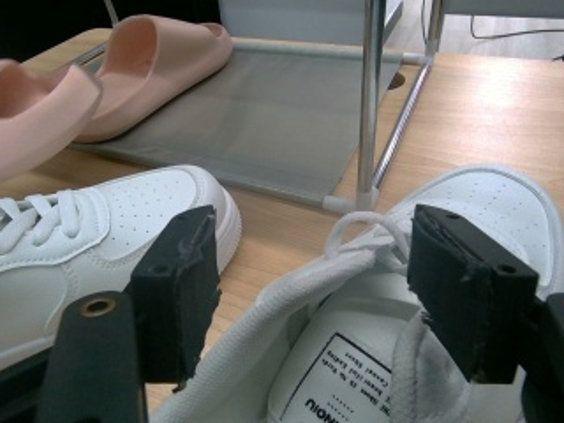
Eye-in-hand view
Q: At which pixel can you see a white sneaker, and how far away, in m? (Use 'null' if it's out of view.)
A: 510,215, 0.19 metres
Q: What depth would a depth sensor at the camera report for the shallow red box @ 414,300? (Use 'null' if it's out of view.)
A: null
